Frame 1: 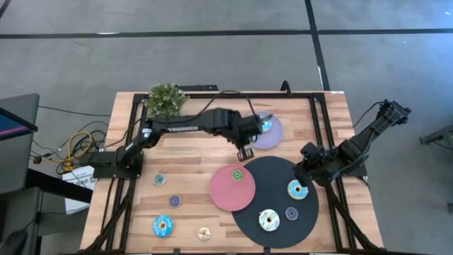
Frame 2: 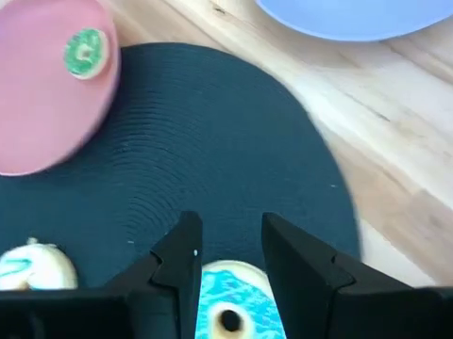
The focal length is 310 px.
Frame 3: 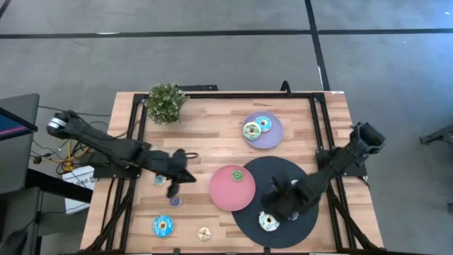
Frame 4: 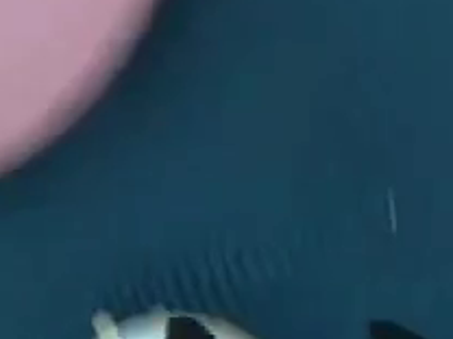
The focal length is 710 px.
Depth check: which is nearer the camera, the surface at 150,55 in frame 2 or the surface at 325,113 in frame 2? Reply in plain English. The surface at 325,113 in frame 2 is closer.
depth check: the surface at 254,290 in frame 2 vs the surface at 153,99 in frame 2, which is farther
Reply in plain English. Farther: the surface at 153,99 in frame 2
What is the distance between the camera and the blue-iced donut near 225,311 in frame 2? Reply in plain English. Approximately 21.3 cm.
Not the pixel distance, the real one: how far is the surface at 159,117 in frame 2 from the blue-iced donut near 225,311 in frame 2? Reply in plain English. I get 17.2 cm.
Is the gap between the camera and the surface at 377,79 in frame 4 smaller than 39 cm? yes
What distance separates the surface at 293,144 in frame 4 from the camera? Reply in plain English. Somewhere near 21.9 cm.
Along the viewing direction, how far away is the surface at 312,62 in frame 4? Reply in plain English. I'd say 21.6 cm.
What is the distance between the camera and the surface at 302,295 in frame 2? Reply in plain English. About 7.5 cm from the camera.
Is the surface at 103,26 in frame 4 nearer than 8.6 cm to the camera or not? no
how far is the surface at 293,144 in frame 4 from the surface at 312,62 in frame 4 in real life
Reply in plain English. I'd say 2.5 cm.
